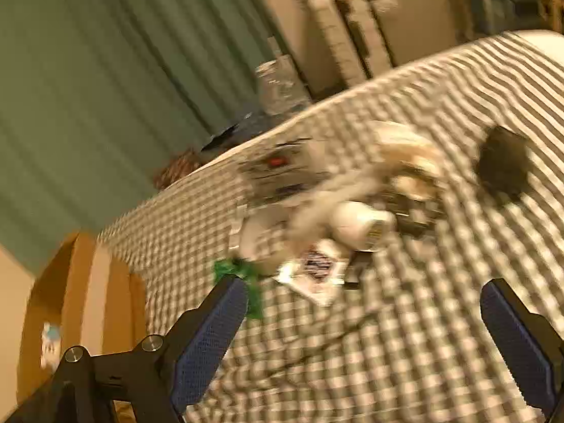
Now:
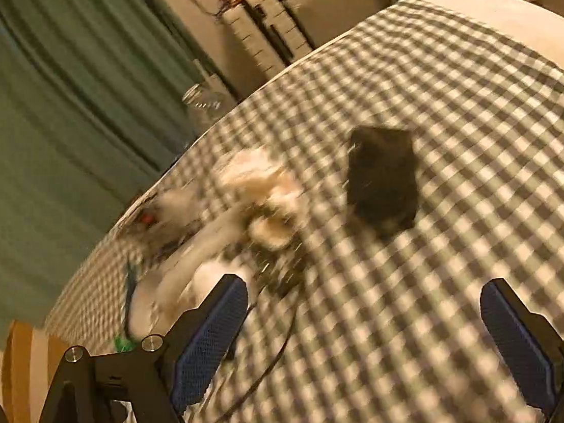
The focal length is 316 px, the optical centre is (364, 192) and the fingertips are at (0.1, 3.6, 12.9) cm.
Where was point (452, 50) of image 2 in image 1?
[549, 86]
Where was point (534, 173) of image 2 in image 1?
out of view
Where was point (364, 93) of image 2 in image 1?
[484, 102]
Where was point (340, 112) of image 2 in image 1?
[466, 112]
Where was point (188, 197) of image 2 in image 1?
[323, 150]
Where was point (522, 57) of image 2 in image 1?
out of view
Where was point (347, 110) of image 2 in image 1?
[472, 113]
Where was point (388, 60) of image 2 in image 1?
[502, 83]
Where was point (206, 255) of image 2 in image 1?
[346, 197]
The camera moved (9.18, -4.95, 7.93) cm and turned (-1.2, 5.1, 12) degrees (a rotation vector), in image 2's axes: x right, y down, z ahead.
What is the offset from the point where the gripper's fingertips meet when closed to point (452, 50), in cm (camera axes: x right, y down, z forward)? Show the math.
Same point in image 1: (549, 86)
Lens distortion: too large to triangulate
Estimated depth ≈ 28.4 cm
Right of the camera ≈ 8.7 cm
Down from the camera ≈ -14.2 cm
Offset = (right, down, depth) - fingertips = (8.7, -14.2, 28.4) - (0.1, 3.6, 12.9) = (8.6, -17.8, 15.5) cm
If I closed now, would that point be between the fingertips? no
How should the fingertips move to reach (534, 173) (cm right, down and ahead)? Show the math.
Same point in image 1: out of view, so can't triangulate
Estimated depth ≈ 18.9 cm
Right of the camera ≈ 11.4 cm
Down from the camera ≈ -1.3 cm
Offset = (right, down, depth) - fingertips = (11.4, -1.3, 18.9) - (0.1, 3.6, 12.9) = (11.3, -4.9, 6.0) cm
If I closed now, would that point be between the fingertips? no
